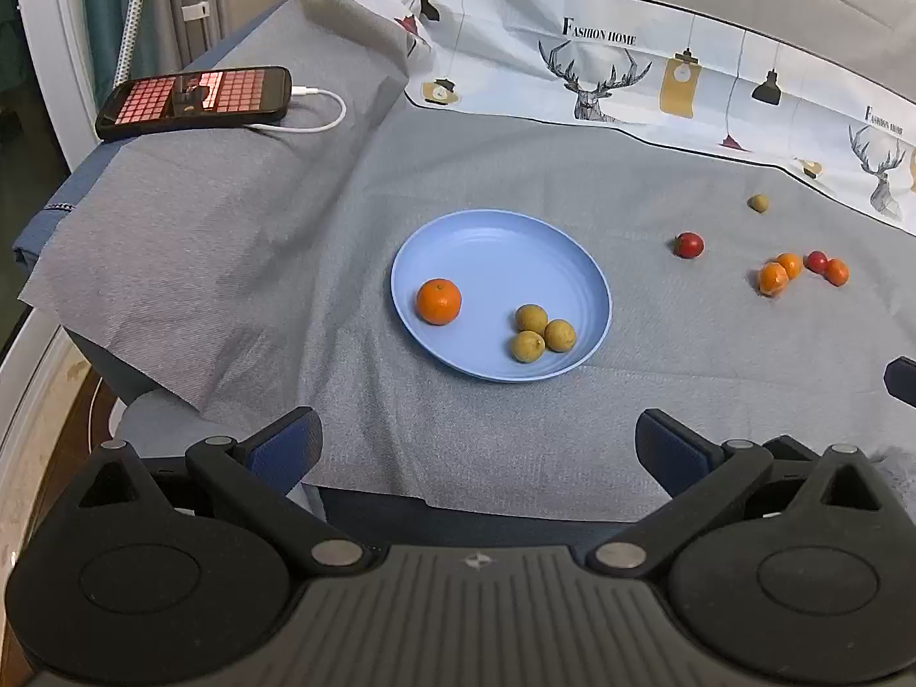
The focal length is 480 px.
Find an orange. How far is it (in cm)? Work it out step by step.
Pixel: (439, 299)
Edges: (438, 278), (438, 324)
Size in the image = 324 - 278 = 46 px
True size ≈ 3.8 cm
Distance from the camera = focal length × true size / size in the image = 480 × 3.8 / 46 = 39.7 cm
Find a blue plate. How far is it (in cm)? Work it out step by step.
Pixel: (504, 262)
Edges: (392, 295), (610, 295)
Size in the image = 610 - 392 = 218 px
True size ≈ 19.5 cm
Distance from the camera = focal length × true size / size in the image = 480 × 19.5 / 218 = 42.9 cm
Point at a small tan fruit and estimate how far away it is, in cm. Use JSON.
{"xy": [529, 317], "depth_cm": 40.4}
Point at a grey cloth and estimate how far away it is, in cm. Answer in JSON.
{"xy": [227, 262], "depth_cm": 27.0}
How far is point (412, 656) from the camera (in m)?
0.041
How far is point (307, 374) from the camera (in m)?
0.365
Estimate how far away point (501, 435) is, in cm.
35.7
